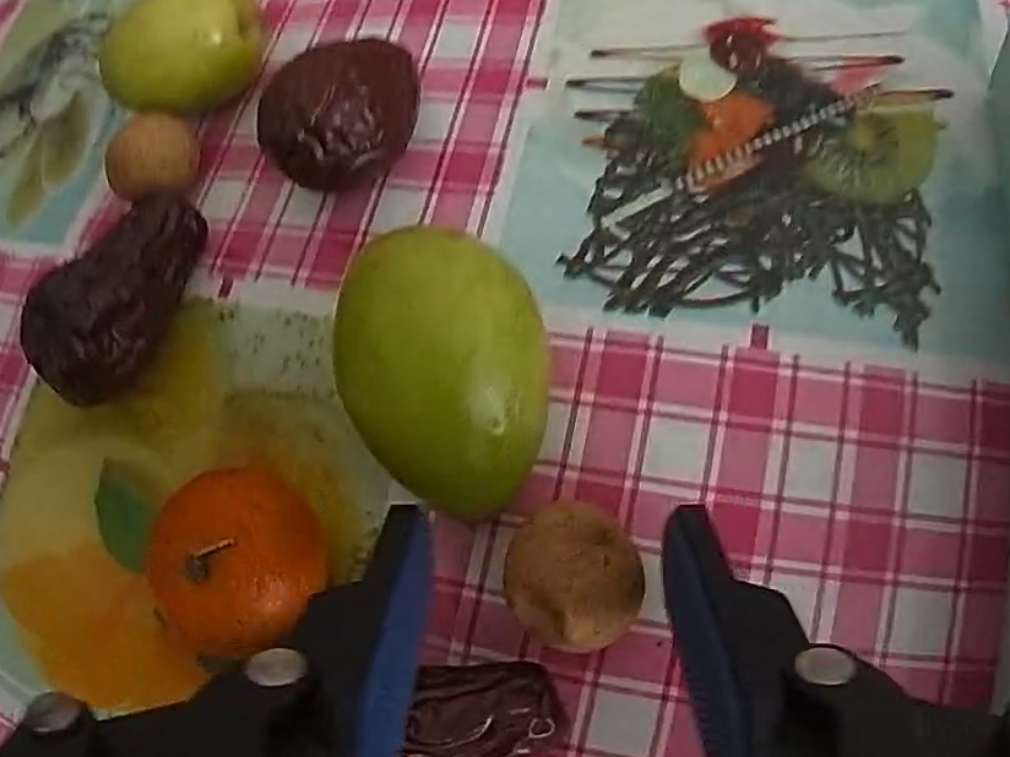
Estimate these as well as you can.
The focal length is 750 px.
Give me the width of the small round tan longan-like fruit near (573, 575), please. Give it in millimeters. My estimate is 23 mm.
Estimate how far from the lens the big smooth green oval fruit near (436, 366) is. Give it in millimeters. About 123 mm from the camera.
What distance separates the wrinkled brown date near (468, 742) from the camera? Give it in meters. About 0.110 m from the camera.
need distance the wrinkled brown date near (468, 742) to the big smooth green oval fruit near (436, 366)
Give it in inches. 2.5 in or so.
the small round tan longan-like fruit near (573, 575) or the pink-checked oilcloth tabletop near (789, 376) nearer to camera The nearer one is the small round tan longan-like fruit.
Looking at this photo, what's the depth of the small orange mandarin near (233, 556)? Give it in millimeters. The depth is 121 mm.
